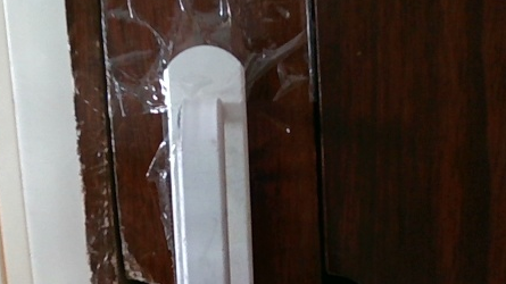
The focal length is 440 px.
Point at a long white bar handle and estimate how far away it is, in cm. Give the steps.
Pixel: (206, 77)
Opposite edges: (175, 259), (251, 255)
Size in pixels = sqrt((251 - 175)**2 + (259 - 255)**2) = 76 px
True size ~ 2.7 cm
Depth = focal length * true size / size in pixels = 440 * 2.7 / 76 = 15.6 cm
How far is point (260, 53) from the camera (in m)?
0.17
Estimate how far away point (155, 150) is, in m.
0.17
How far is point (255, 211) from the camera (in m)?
0.18
